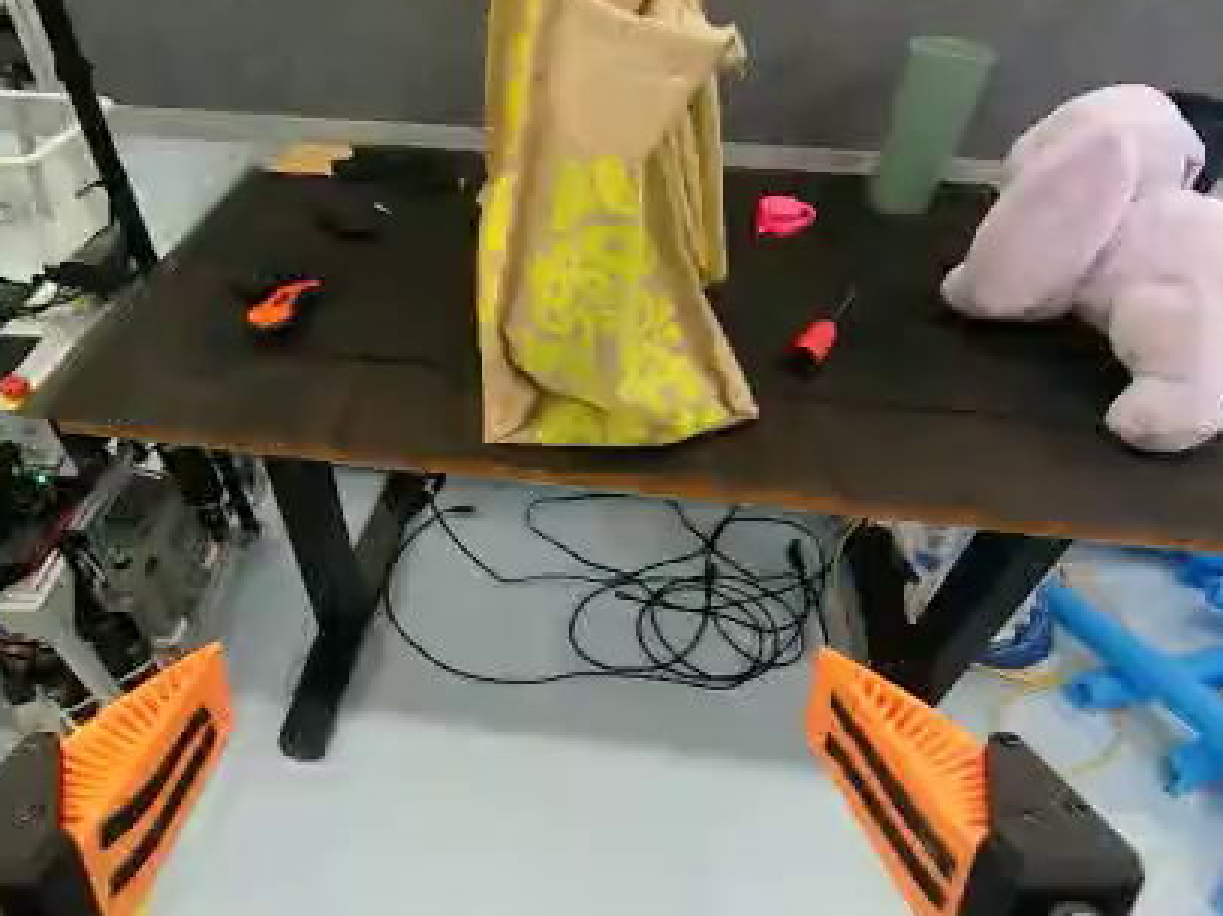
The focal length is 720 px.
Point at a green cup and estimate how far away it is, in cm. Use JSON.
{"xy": [932, 122], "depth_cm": 81.9}
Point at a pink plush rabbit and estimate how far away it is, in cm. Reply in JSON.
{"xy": [1146, 269], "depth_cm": 56.0}
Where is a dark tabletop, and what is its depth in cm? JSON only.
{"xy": [269, 384], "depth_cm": 61.2}
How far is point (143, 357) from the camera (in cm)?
64.0
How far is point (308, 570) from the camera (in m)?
1.018
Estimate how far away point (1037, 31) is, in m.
0.847
